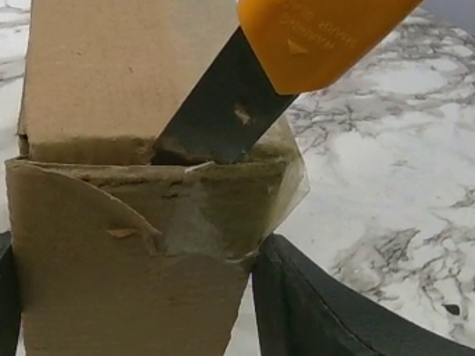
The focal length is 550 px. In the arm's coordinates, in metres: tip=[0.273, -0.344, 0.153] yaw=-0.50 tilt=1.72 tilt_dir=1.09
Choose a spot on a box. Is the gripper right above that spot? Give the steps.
Box: at (133, 249)
Where the gripper would land: (138, 248)
Offset right in the image: about -0.002 m
Offset up in the image: about -0.013 m
Image right, in the arm's axes = (cos(yaw), sin(yaw)) = (cos(-0.50), sin(-0.50)) = (0.878, -0.479)
Image up, in the arm's axes = (-sin(yaw), cos(yaw)) = (0.479, 0.878)
Move = offset right * image right + offset up * image up = -0.002 * (0.878, -0.479) + (-0.013) * (0.479, 0.878) = (-0.008, -0.010) m
Target = tip + move = (0.273, -0.344) + (-0.008, -0.010) = (0.265, -0.354) m
Length of the move = sqrt((-0.008)^2 + (-0.010)^2) = 0.013 m
Lined up (within 0.02 m)? 0.013 < 0.02, so yes
